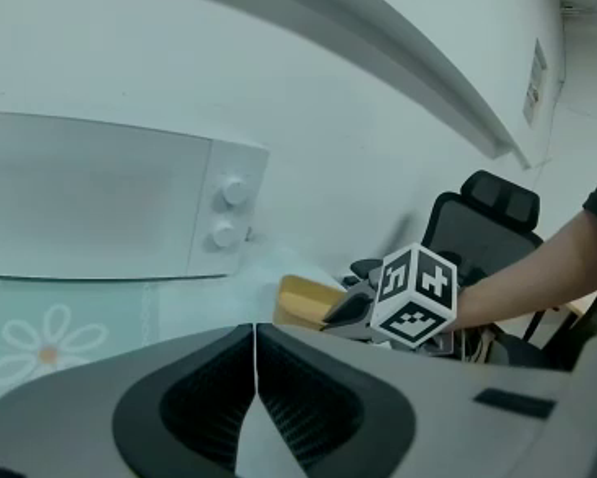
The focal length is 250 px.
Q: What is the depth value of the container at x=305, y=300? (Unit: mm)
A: 482 millimetres
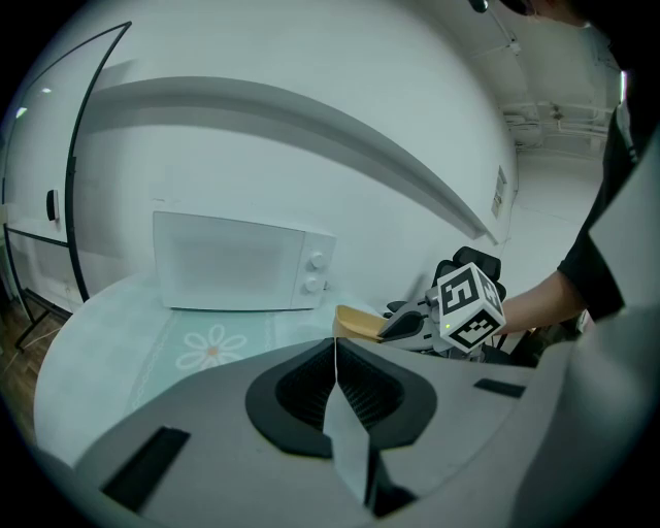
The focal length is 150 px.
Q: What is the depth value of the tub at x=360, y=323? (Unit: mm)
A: 447 millimetres
